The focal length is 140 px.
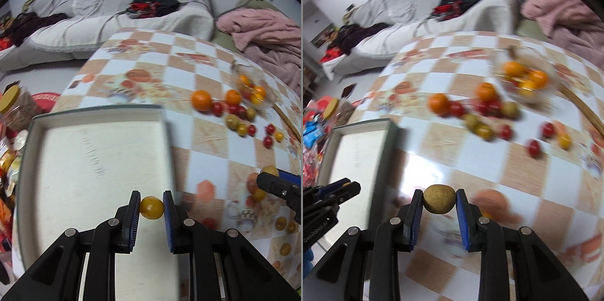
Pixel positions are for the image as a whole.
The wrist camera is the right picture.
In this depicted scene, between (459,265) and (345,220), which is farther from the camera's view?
(345,220)

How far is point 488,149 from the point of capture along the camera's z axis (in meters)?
0.20

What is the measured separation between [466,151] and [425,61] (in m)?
0.27

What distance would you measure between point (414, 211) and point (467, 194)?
0.368 feet

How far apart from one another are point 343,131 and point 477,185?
0.34 meters

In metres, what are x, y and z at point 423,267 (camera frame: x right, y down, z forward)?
(-0.039, 0.168, 0.151)

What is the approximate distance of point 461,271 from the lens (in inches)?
5.52

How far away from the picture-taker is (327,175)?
0.24m

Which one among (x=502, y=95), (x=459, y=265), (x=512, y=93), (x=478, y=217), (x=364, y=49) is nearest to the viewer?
(x=478, y=217)

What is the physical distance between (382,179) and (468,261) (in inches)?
6.83

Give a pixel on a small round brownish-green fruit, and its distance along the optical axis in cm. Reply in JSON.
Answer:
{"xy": [439, 201], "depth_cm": 10.2}

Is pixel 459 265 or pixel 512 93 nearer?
pixel 459 265

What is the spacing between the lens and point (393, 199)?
7.87 inches

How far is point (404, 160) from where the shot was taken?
0.725ft

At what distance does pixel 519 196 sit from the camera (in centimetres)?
16.5

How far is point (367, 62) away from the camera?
113.8 centimetres

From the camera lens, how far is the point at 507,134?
7.36 inches

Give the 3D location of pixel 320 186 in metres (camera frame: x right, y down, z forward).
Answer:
(-0.180, 0.047, 0.124)
